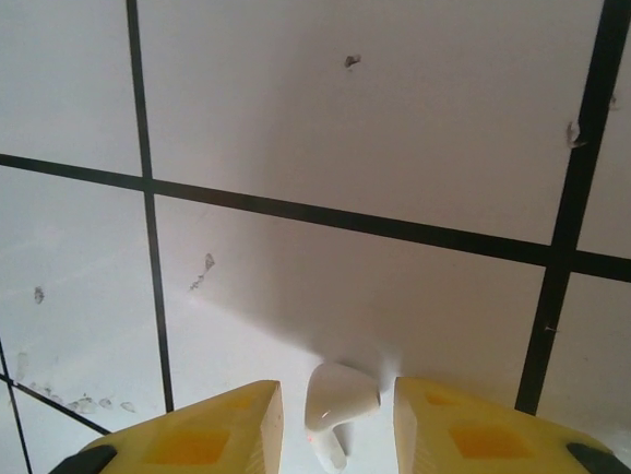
depth to the spot at pixel [423, 378]: 9.2 cm
camera range to the spot at pixel [161, 33]: 10.1 cm
line length the spot at pixel [606, 303] to the spot at pixel [242, 297]: 7.9 cm
depth of the spot at pixel [448, 95]: 7.5 cm
the spot at pixel [242, 297] compared to the spot at pixel [586, 363], nearer: The spot at pixel [586, 363]
the spot at pixel [352, 180] camera depth: 8.8 cm
viewer distance to the spot at pixel [606, 303]: 7.1 cm
